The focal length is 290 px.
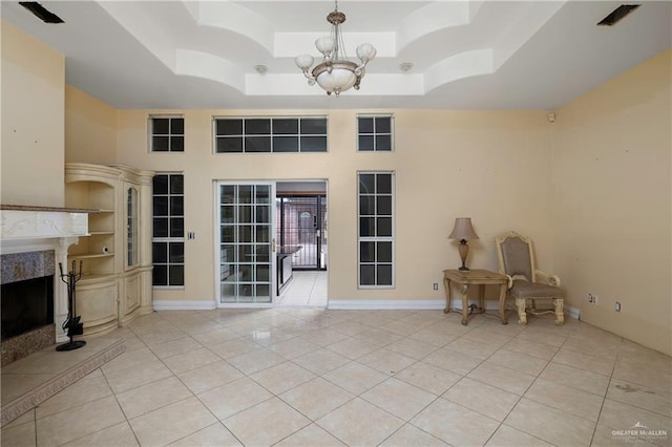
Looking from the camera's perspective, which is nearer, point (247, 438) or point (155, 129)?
point (247, 438)

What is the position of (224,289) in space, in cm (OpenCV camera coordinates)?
(-179, 105, 462)

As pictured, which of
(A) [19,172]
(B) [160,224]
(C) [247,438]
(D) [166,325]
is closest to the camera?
(C) [247,438]

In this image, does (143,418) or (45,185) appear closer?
(143,418)

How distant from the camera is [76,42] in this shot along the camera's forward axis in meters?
2.82

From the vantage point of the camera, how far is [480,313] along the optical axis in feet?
13.9

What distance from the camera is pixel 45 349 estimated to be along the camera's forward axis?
9.45 feet

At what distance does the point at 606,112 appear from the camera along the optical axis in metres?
3.62

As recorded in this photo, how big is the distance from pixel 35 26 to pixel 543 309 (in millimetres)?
6910

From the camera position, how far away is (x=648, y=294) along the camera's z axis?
317 centimetres

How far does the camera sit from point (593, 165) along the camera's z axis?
380 centimetres

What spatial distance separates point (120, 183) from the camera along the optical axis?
377 centimetres

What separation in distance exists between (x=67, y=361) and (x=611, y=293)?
234 inches

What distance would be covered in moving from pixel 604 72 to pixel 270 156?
172 inches

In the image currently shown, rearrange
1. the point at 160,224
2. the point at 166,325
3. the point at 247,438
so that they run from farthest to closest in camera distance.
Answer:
the point at 160,224
the point at 166,325
the point at 247,438

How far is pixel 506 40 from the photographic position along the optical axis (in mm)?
3111

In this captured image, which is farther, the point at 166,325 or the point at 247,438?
the point at 166,325

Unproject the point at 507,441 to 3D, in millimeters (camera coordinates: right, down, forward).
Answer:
(1082, 1373, 1820)

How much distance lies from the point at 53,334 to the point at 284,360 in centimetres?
246

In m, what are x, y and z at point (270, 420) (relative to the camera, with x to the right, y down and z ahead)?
(-0.46, 1.38, 2.02)

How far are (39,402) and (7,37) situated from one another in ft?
10.2

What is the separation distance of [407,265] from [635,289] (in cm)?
260

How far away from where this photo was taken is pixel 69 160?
12.1ft
